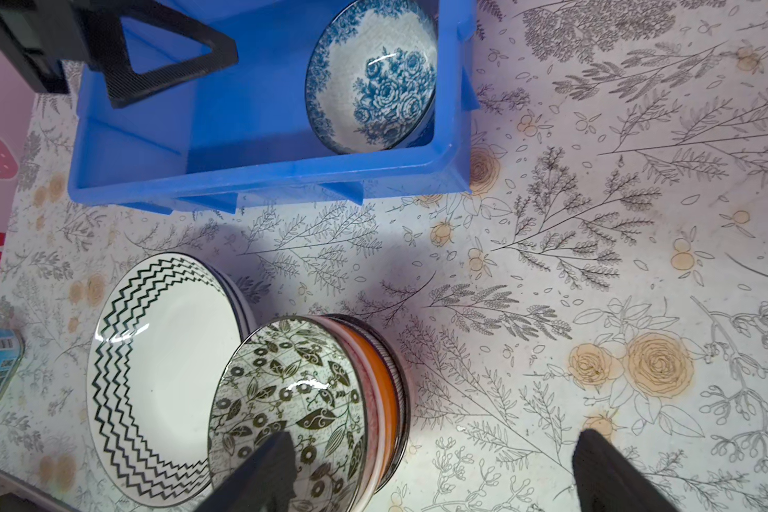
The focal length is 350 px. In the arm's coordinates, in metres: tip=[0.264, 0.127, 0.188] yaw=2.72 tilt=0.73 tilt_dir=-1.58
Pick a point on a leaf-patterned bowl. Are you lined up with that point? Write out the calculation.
Leaf-patterned bowl: at (286, 414)
Spot straight below the gripper: (513, 370)
Error right in the image ≈ -0.151 m
Error up in the image ≈ -0.026 m
Image right, in the arm's axes = (cos(yaw), sin(yaw)) = (cos(2.72), sin(2.72)) = (-0.912, 0.409)
Image up, in the arm's axes = (-sin(yaw), cos(yaw)) = (-0.409, -0.912)
Move = error right × image right + error up × image up = -0.151 × (-0.912, 0.409) + (-0.026) × (-0.409, -0.912) = (0.148, -0.038) m
New position = tip + move = (0.264, 0.127) + (0.148, -0.038) = (0.412, 0.089) m
Distance to move = √(0.148² + (-0.038)²) = 0.153 m
Lined up (within 0.02 m)? 0.153 ≥ 0.02, so no
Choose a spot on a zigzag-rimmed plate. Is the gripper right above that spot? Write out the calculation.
Zigzag-rimmed plate: at (165, 376)
Spot straight below the gripper: (513, 370)
Error right in the image ≈ -0.348 m
Error up in the image ≈ -0.015 m
Image right, in the arm's axes = (cos(yaw), sin(yaw)) = (cos(2.72), sin(2.72)) = (-0.912, 0.409)
Image up, in the arm's axes = (-sin(yaw), cos(yaw)) = (-0.409, -0.912)
Move = error right × image right + error up × image up = -0.348 × (-0.912, 0.409) + (-0.015) × (-0.409, -0.912) = (0.324, -0.129) m
New position = tip + move = (0.264, 0.127) + (0.324, -0.129) = (0.588, -0.002) m
Distance to move = √(0.324² + (-0.129)²) = 0.349 m
Lined up (within 0.02 m)? 0.349 ≥ 0.02, so no
